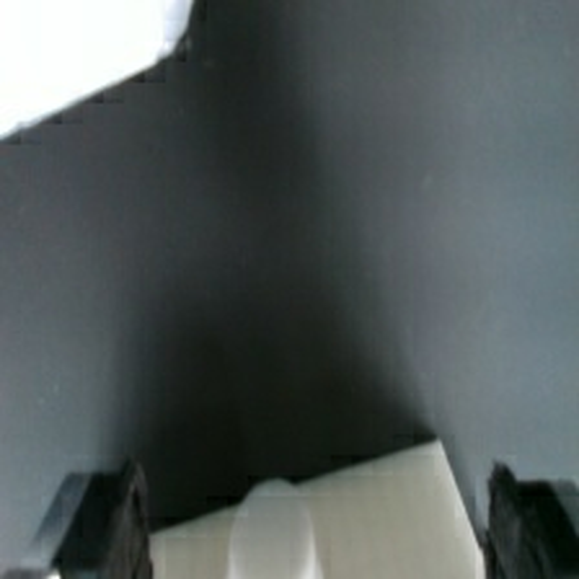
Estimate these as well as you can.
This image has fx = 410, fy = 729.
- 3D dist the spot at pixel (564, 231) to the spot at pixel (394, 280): 5.8 cm
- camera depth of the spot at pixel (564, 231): 13.2 cm
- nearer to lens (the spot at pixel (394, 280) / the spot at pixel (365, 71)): The spot at pixel (365, 71)
